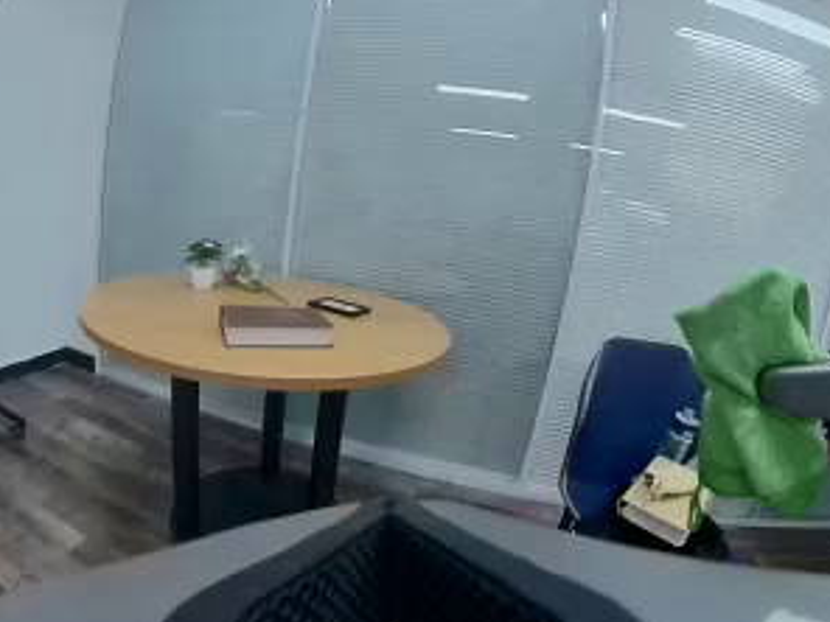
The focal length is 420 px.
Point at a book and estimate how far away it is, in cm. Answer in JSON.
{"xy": [273, 326], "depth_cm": 81.7}
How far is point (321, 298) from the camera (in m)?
1.252
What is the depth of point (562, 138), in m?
1.388
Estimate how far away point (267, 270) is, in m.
1.681
